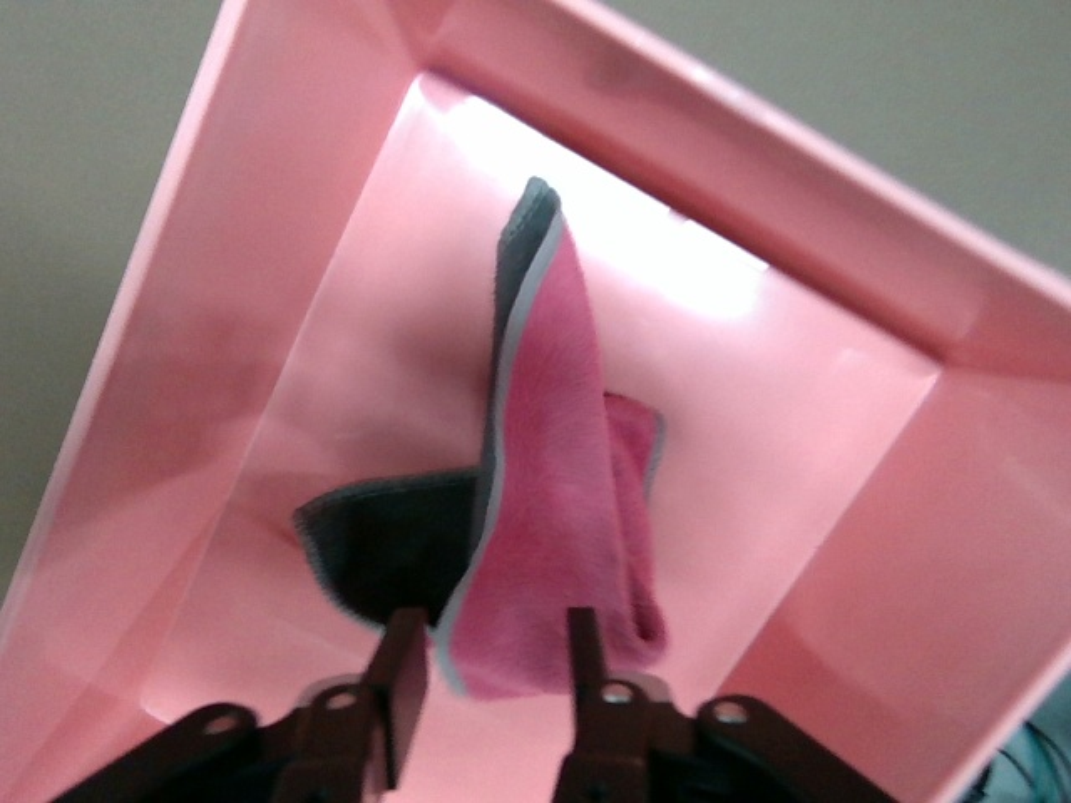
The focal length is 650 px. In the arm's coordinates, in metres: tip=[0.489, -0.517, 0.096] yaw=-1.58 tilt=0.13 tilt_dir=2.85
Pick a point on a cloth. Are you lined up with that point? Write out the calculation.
Cloth: pixel (559, 485)
Going straight down, the gripper lands at: (506, 574)
Gap right in the image ≈ 0.017 m
Gap up in the image ≈ 0.026 m
Image right, in the arm's axes = (cos(yaw), sin(yaw)) = (cos(-1.58), sin(-1.58)) = (-0.009, -1.000)
Image up, in the arm's axes = (-sin(yaw), cos(yaw)) = (1.000, -0.009)
Move = gap right · image right + gap up · image up = 0.017 · (-0.009, -1.000) + 0.026 · (1.000, -0.009) = (0.026, -0.017) m
Goal = tip + move = (0.489, -0.517) + (0.026, -0.017) = (0.515, -0.534) m
Length of the move = √(0.026² + (-0.017)²) = 0.031 m
Lined up (within 0.02 m)? 0.031 ≥ 0.02, so no
